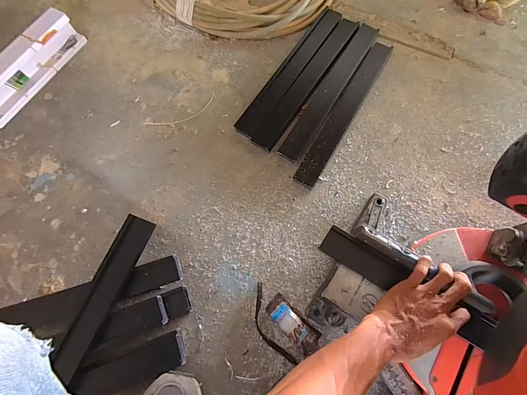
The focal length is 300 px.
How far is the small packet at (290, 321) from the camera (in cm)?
51.0
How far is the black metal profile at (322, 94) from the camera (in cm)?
65.8
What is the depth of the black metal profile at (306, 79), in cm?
66.9
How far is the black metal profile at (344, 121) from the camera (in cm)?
64.3
